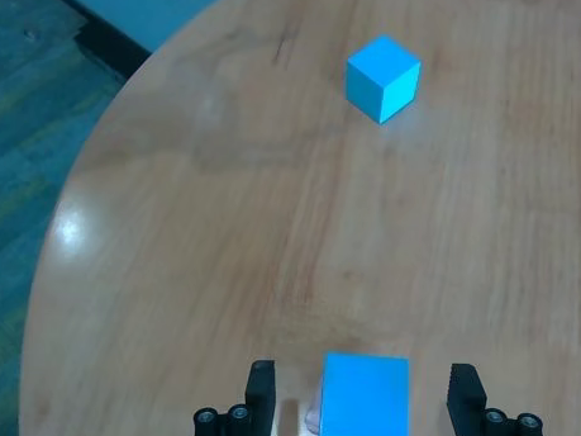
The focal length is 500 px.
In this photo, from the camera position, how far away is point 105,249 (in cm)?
27.3

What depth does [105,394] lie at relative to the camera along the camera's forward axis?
0.769 feet

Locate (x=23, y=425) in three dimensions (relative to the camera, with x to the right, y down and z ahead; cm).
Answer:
(-12.2, 9.5, 23.1)

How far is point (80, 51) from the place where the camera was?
1489mm

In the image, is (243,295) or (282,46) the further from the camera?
(282,46)

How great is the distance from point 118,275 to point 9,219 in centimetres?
112.6

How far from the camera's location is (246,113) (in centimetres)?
31.3

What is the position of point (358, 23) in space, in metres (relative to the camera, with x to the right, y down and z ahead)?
(0.047, -0.133, 0.347)

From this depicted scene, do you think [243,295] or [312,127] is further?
[312,127]

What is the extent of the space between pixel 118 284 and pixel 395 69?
19.0 centimetres

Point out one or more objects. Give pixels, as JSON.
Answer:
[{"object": "light blue block", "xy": [365, 399]}]

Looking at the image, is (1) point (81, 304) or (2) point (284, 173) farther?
(2) point (284, 173)

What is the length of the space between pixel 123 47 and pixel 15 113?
1.099 ft

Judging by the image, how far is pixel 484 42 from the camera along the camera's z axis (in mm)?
331

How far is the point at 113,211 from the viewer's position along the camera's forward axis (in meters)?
0.28

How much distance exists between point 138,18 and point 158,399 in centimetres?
122.5

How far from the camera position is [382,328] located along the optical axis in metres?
0.24

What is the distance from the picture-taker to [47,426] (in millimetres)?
230
